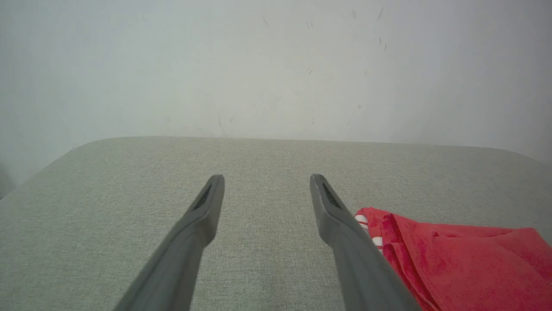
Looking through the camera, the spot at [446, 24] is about 19 in away.
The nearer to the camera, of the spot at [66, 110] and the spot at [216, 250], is the spot at [216, 250].
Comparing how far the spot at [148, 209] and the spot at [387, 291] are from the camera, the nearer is the spot at [387, 291].
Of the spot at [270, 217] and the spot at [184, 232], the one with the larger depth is the spot at [270, 217].
